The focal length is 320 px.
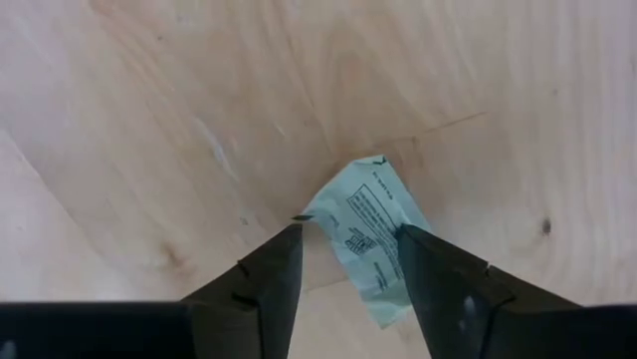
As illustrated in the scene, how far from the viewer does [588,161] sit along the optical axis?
9.1cm

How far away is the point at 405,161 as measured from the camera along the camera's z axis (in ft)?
0.30

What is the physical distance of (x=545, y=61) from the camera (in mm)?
80

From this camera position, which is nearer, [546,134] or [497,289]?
[497,289]

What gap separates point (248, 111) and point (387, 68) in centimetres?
3.8

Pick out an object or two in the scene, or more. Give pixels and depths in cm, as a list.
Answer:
- pale green sachet [376,244]: 10.3 cm

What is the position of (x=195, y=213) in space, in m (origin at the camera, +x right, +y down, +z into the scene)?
(-0.039, 0.010, 0.099)

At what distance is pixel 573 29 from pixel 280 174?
0.270 ft

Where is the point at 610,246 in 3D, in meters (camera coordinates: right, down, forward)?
(0.093, 0.021, 0.102)

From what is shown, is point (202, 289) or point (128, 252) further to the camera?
point (128, 252)

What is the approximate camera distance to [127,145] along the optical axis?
9.0 centimetres

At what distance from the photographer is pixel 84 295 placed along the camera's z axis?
0.11 metres

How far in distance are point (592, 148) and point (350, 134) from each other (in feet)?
0.22

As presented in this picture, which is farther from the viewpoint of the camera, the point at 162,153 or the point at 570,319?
the point at 162,153

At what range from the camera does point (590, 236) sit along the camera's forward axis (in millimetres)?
101

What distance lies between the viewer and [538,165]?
0.09 metres

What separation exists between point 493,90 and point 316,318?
9.2cm

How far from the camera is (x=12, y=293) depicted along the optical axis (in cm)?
11.0
